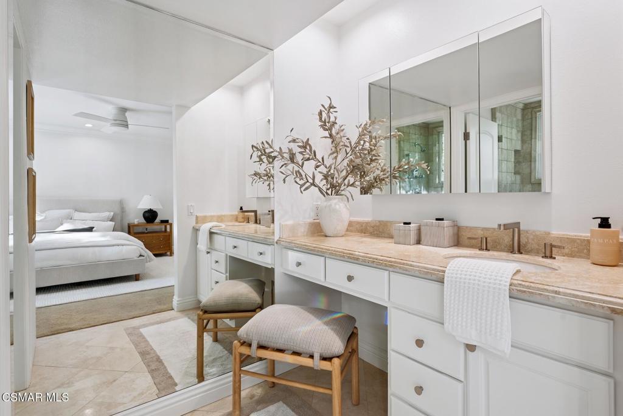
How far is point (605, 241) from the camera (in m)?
1.053
